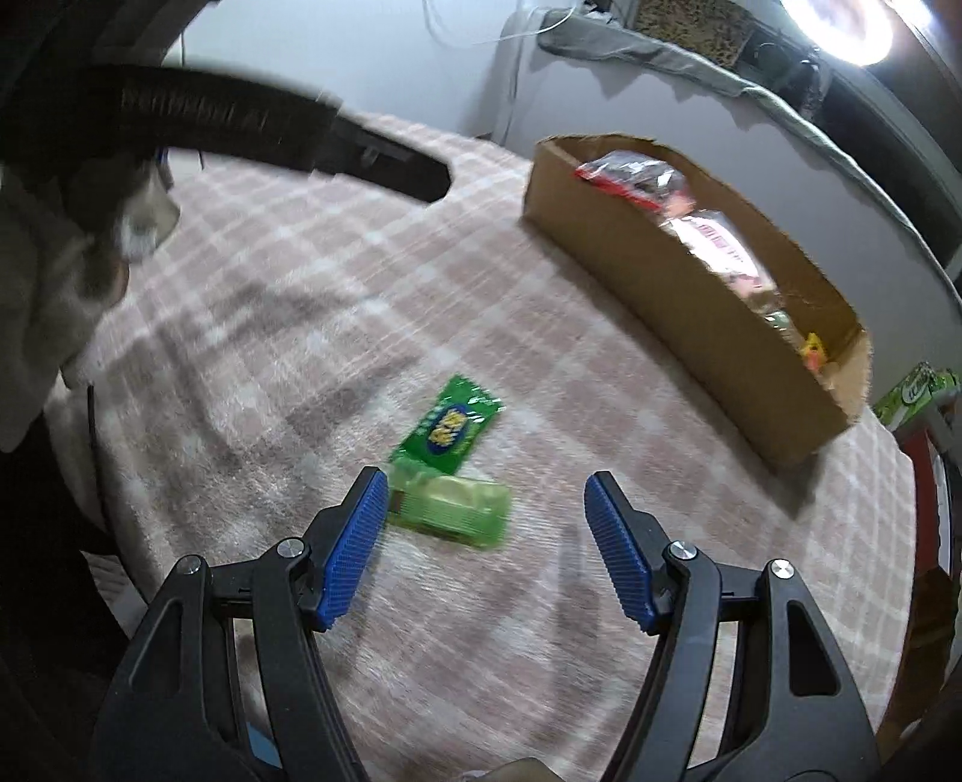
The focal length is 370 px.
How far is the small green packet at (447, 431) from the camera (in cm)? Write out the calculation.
Real size: about 2.2 cm
Edge pixels: (425, 415), (470, 448)
Size in pixels = sqrt((470 - 425)^2 + (448 - 415)^2) = 56 px
Distance = focal length * real size / size in pixels = 370 * 2.2 / 56 = 14.5 cm
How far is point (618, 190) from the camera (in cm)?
17.0
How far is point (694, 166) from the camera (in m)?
0.255
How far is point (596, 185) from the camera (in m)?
0.177
